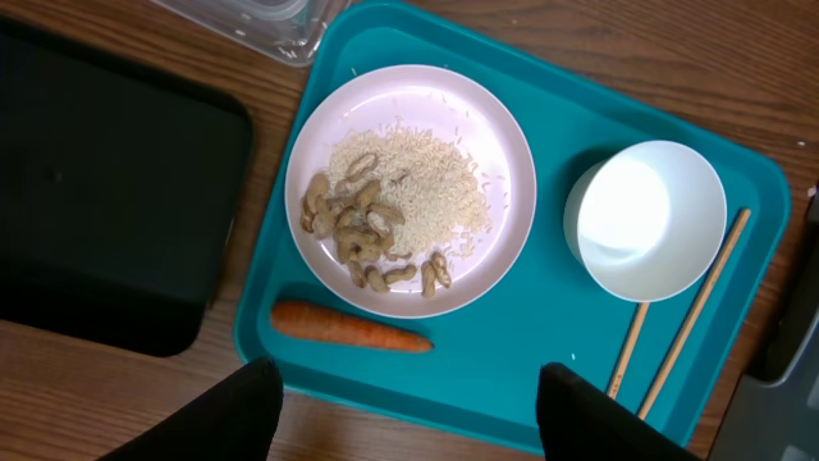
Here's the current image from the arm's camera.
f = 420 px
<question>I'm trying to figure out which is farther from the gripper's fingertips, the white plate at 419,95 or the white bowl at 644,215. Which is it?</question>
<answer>the white bowl</answer>
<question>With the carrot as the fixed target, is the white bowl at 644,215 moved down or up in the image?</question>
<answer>down</answer>
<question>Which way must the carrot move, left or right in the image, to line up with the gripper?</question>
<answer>right</answer>
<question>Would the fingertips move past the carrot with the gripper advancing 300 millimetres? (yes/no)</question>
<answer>yes</answer>
